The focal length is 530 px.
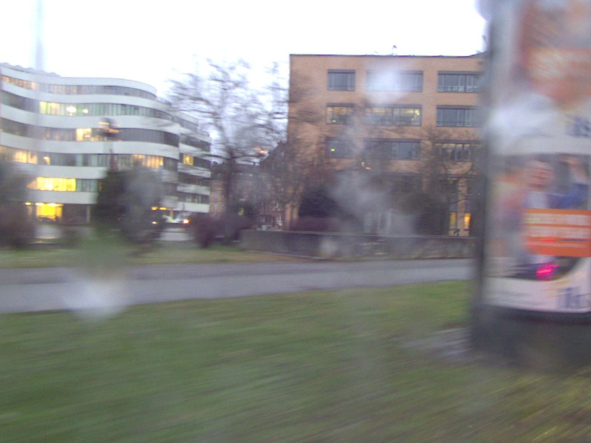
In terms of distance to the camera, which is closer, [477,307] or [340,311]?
[477,307]

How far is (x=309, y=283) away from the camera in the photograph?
1049cm

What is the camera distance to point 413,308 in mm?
8124

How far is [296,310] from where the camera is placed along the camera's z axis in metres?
7.47

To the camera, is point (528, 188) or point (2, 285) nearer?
point (2, 285)

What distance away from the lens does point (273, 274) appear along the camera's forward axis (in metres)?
11.9

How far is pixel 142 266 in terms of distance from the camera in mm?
12027

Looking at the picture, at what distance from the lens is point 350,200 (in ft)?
93.5

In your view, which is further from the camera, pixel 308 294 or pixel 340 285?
pixel 340 285

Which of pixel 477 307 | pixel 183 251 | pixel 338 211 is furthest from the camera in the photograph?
pixel 338 211

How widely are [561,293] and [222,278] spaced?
699cm

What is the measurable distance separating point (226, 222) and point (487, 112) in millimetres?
15483

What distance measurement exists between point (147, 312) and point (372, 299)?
3916 millimetres

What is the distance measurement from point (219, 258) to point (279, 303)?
712 cm

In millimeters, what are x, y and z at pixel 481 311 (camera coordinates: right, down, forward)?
(2163, 1012, 6218)

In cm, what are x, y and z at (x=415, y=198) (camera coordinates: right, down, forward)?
(685, -125, 3055)

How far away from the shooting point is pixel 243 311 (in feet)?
23.1

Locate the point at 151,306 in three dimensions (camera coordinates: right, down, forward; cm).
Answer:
(-192, 109, 693)

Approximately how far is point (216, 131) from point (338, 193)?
10.0m

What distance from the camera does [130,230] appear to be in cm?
1832

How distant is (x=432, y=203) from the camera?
99.2 feet

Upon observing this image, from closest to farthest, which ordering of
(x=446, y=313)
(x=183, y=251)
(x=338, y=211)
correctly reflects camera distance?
(x=446, y=313)
(x=183, y=251)
(x=338, y=211)

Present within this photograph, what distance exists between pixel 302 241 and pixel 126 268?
24.2 feet
